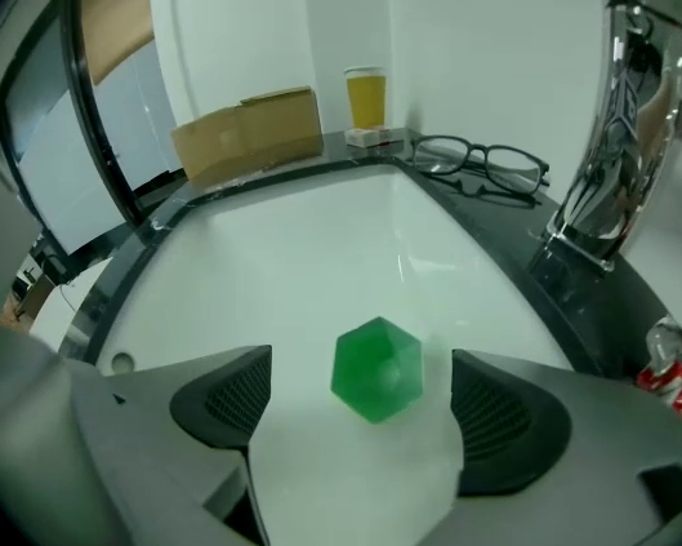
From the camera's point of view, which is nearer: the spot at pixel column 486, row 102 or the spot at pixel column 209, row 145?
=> the spot at pixel column 486, row 102
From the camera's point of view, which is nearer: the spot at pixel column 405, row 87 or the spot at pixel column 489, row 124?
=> the spot at pixel column 489, row 124
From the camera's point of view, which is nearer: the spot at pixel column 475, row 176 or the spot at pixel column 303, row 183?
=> the spot at pixel column 475, row 176
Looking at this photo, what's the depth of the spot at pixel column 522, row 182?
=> 5.1 in
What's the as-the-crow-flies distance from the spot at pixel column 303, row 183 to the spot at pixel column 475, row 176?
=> 8.3 in
